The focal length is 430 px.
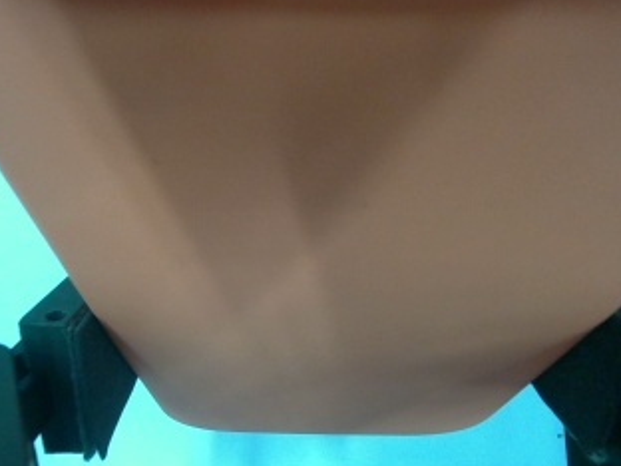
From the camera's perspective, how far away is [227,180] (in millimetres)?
44

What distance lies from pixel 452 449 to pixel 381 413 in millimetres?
65

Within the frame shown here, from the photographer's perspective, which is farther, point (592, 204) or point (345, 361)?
point (345, 361)

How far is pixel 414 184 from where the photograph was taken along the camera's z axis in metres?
0.04

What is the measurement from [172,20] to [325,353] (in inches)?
2.19

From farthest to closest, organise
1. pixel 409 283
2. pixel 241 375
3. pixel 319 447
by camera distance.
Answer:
pixel 319 447 > pixel 241 375 > pixel 409 283

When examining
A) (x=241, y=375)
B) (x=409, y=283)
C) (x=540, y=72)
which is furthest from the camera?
(x=241, y=375)

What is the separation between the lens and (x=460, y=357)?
7.3cm

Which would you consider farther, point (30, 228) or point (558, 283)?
point (30, 228)

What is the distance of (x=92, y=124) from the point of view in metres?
0.04

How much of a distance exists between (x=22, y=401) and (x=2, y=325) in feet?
0.35

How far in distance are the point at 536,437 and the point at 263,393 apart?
104mm

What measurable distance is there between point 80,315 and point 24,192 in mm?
28

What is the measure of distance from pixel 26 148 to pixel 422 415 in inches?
3.43

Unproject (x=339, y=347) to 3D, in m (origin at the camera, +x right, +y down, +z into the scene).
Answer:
(0.005, 0.019, 0.071)

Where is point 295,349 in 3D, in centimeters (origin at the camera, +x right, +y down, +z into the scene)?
(-0.3, 1.9, 7.1)

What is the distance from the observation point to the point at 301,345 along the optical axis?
0.230ft

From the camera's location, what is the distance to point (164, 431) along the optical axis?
0.450 feet

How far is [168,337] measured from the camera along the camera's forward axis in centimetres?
7.0

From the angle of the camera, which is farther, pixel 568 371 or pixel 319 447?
pixel 319 447

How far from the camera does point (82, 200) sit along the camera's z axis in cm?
4.7

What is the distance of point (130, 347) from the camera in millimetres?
75

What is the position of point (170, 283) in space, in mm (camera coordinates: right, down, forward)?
(-19, 7, 58)
